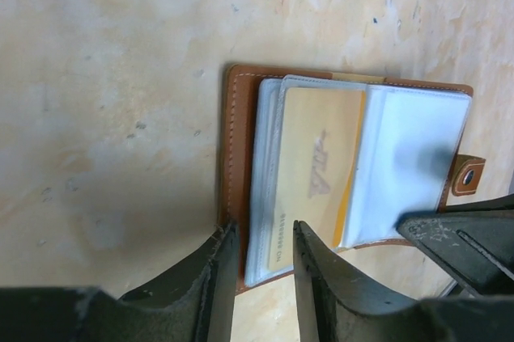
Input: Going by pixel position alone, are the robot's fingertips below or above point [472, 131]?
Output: Below
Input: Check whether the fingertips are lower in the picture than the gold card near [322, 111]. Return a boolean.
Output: True
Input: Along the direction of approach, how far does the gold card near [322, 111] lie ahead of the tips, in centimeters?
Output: 4.7 cm
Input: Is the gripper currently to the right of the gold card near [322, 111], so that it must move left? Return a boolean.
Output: False
